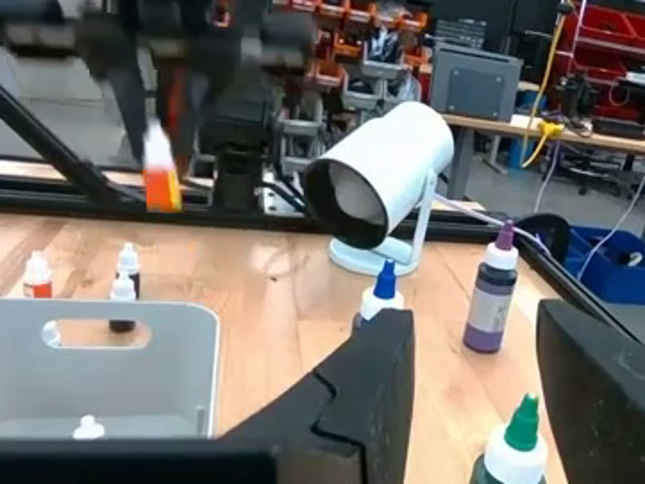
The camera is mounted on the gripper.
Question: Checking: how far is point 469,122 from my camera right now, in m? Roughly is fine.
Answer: Approx. 2.10 meters

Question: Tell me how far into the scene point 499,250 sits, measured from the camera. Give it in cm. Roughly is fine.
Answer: Approx. 47 centimeters

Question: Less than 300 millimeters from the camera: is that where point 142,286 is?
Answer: No

